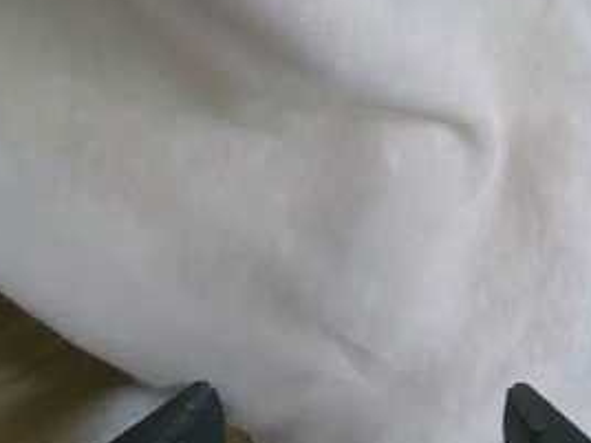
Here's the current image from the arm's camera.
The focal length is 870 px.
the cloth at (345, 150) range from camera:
6.7 inches
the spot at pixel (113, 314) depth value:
5.9 inches
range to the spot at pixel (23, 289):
5.5 inches
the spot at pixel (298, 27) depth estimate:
5.8 inches
